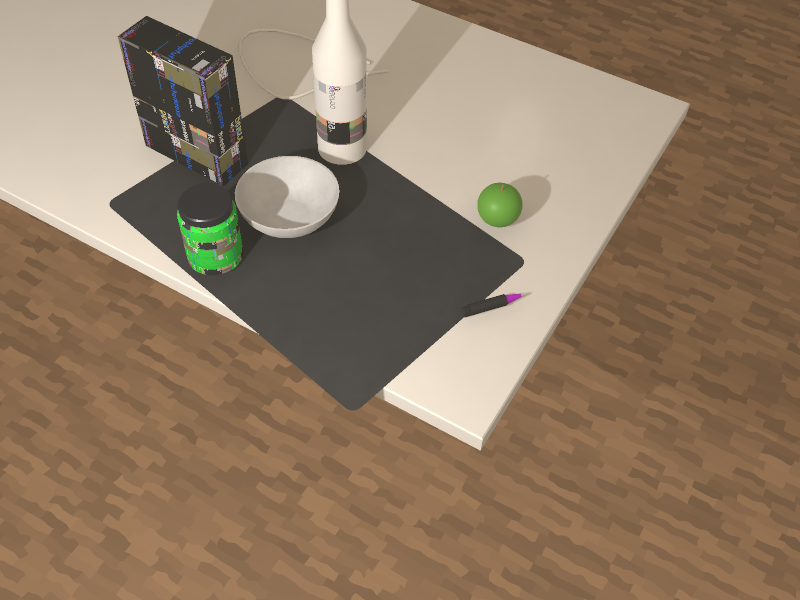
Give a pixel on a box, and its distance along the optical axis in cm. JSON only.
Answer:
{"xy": [185, 99], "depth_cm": 128.6}

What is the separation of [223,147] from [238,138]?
33mm

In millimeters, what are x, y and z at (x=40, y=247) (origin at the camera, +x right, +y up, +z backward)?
(-974, 142, -2511)

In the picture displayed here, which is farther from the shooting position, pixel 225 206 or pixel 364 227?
pixel 364 227

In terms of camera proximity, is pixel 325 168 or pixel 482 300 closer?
pixel 482 300

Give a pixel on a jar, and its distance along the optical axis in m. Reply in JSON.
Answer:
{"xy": [210, 228], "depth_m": 1.206}

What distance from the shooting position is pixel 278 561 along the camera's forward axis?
1.986m

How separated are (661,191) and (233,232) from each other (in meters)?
1.776

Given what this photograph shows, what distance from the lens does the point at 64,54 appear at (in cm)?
156.9

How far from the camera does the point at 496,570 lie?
78.15 inches

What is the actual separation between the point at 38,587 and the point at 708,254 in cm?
186.6

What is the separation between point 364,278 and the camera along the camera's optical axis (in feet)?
4.212

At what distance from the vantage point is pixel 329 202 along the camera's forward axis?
52.78 inches

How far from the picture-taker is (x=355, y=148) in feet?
4.606

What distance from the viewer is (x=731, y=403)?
2.258 meters

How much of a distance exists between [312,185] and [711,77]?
2092mm

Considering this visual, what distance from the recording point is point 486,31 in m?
1.636

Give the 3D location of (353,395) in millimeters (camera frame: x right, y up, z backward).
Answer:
(-58, -120, -1167)

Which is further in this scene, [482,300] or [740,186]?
[740,186]
